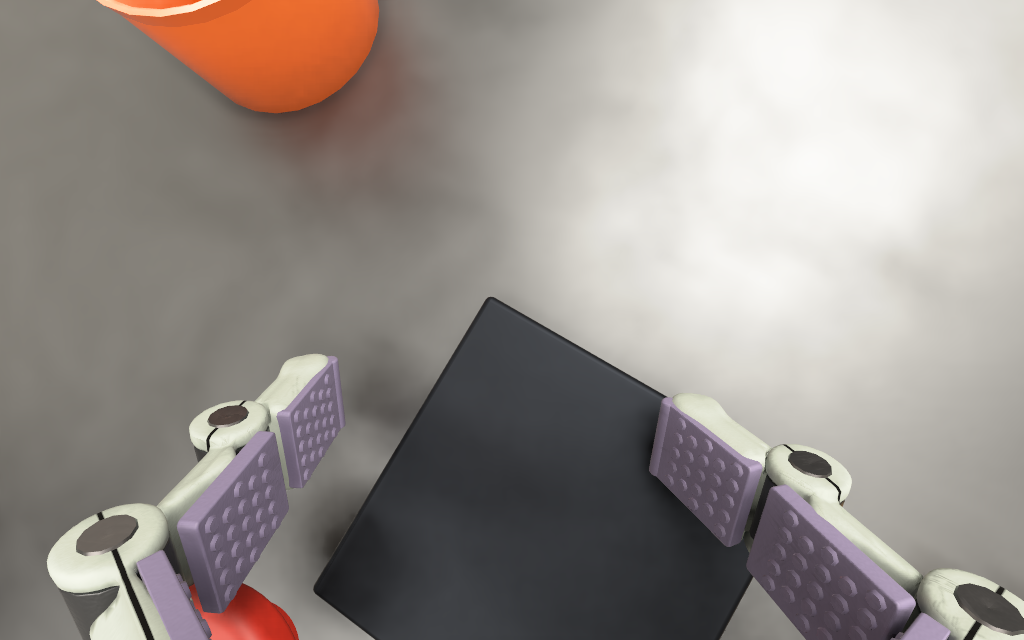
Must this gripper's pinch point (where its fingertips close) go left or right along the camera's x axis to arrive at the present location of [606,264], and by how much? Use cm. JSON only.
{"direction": "right", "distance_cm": 2.6}

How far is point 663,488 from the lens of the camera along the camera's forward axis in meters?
0.134

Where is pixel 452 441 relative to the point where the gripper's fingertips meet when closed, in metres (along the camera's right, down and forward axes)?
(-0.021, 0.012, 0.005)

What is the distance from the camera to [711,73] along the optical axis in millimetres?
159

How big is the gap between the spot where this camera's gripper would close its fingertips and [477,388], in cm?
1.5

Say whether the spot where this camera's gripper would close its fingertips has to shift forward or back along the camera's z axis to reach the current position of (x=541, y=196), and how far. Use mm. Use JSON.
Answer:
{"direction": "forward", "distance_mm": 23}

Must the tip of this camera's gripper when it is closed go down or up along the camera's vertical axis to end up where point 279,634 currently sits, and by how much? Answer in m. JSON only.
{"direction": "down", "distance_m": 0.043}

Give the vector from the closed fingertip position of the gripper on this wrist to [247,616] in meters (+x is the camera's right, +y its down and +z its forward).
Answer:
(-0.058, 0.038, -0.036)

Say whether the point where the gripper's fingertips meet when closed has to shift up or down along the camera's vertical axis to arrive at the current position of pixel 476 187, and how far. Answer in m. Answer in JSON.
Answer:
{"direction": "up", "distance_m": 0.067}

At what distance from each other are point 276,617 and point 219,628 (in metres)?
0.011

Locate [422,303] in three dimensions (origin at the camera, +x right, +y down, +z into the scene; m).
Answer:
(-0.029, -0.005, 0.160)

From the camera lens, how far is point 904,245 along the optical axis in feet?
0.473

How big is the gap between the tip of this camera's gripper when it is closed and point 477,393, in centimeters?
1.5

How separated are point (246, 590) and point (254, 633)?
11 mm

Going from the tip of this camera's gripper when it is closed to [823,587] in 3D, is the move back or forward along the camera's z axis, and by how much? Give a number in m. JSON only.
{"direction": "back", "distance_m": 0.053}

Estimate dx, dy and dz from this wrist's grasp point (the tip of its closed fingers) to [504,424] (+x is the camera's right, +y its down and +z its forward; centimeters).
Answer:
(-0.6, 0.7, 0.3)

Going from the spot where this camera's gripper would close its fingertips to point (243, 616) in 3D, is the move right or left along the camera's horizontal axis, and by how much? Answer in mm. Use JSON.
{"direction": "left", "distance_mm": 59}

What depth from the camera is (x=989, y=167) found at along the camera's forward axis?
0.144 meters

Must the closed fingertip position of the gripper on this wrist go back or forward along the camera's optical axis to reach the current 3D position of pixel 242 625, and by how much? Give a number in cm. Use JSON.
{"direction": "back", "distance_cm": 3.7}
